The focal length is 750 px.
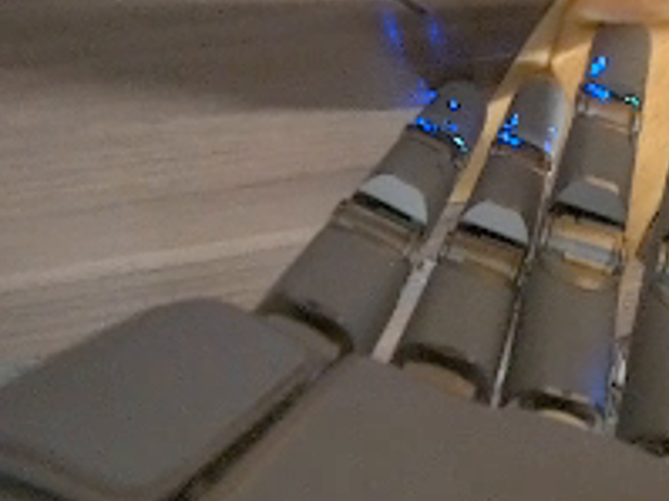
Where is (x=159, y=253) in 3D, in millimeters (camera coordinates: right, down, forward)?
(-45, 1, 246)

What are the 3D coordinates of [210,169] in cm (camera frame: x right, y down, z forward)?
(-2.7, -1.9, 20.6)

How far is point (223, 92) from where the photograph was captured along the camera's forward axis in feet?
0.57

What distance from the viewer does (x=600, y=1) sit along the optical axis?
142 millimetres

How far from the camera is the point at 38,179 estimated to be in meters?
0.20

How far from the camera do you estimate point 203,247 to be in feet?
0.81

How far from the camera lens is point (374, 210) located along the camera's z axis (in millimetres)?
124

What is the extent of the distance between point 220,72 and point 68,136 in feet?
0.12

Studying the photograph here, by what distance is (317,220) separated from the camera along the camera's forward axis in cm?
24.5

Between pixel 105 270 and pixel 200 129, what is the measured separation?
0.256 ft

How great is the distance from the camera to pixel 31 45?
154 millimetres

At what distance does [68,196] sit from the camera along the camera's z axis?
0.20 metres

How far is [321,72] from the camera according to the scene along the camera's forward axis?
6.80 inches

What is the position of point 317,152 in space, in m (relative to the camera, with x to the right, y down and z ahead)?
(-0.002, -0.024, 0.207)
